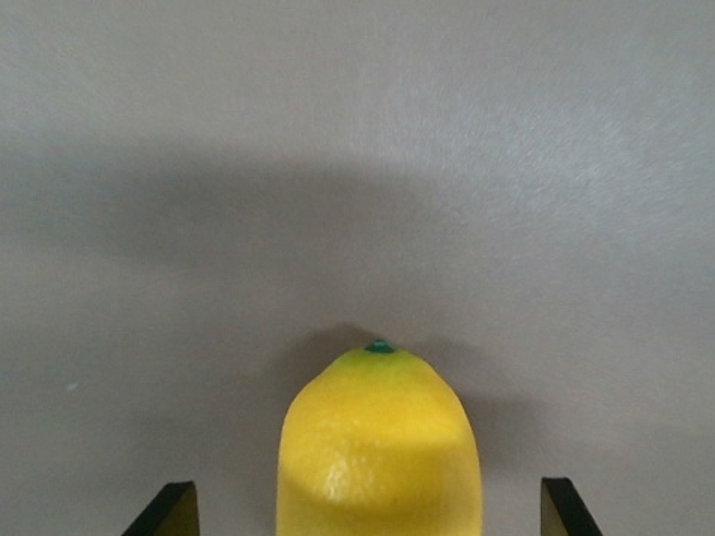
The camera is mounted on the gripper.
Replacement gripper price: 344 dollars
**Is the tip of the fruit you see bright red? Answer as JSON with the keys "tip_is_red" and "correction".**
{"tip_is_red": false, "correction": "The tip is dark green, not red."}

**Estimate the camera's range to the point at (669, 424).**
Its depth is about 19.6 centimetres.

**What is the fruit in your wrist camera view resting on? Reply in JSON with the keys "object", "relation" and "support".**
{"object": "lemon", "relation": "on", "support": "plain grey surface"}

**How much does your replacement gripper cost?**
344 dollars

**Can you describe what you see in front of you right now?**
A yellow lemon with a green tip sits on a plain grey surface, partly cut off by the bottom of the view. The dark tips of my gripper show on either side of it. Soft shadows fall across the surface, which is otherwise mostly bare.

